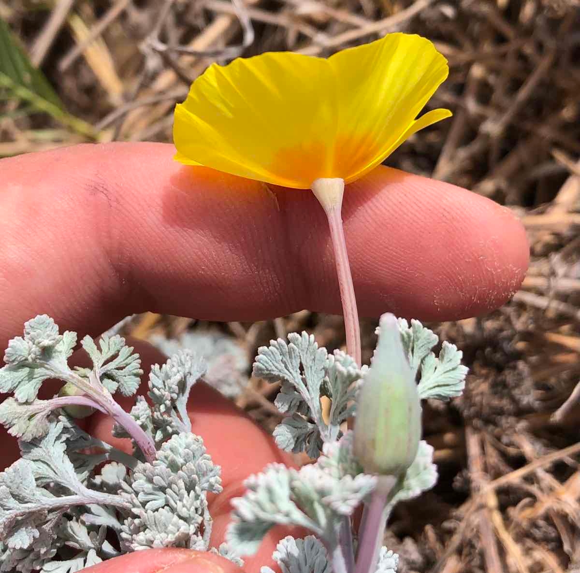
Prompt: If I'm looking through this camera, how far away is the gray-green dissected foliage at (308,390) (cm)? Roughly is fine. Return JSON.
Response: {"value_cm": 10}

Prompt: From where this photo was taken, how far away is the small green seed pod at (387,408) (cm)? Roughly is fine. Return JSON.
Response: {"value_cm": 8}

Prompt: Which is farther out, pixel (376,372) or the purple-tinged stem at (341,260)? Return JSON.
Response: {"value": "purple-tinged stem at (341,260)"}

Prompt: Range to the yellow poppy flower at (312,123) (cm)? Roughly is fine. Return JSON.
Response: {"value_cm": 10}

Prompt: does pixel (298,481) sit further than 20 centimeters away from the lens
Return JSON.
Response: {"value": false}

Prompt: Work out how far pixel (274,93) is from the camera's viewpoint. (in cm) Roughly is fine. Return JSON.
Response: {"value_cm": 10}

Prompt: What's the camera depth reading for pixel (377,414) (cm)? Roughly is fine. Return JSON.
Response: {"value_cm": 8}

